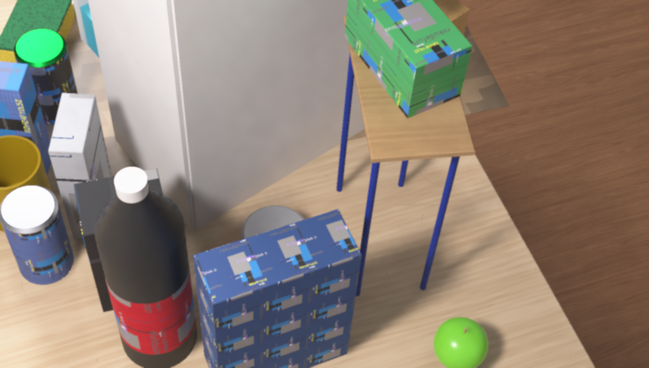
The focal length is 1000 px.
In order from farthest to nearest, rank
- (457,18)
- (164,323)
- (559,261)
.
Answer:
(559,261)
(457,18)
(164,323)

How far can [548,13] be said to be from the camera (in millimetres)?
2397

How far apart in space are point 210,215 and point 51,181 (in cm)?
21.8

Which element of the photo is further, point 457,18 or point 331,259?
point 457,18

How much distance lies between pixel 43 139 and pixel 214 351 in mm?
401

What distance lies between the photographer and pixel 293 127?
49.21 inches

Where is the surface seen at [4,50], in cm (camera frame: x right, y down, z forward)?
(-44.4, -18.4, 138.7)

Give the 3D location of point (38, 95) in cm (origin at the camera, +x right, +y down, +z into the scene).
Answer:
(-37.2, -11.5, 130.2)

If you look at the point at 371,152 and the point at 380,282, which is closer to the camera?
the point at 371,152

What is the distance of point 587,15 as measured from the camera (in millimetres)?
2399

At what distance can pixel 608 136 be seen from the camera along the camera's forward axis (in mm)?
2181

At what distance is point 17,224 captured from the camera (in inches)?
43.93

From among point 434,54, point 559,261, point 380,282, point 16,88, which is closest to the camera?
point 434,54

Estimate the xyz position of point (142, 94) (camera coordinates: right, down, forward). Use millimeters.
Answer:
(-209, -102, 1149)

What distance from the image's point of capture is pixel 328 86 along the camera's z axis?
1237mm

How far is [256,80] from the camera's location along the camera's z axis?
1.128 meters

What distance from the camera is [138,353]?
1.127 m

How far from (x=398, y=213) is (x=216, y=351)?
1.172ft

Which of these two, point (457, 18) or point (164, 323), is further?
point (457, 18)

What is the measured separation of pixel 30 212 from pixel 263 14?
34.8 centimetres

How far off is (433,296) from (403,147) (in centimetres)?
30.7

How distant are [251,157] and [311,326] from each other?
0.253 m

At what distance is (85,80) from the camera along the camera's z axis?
1403mm
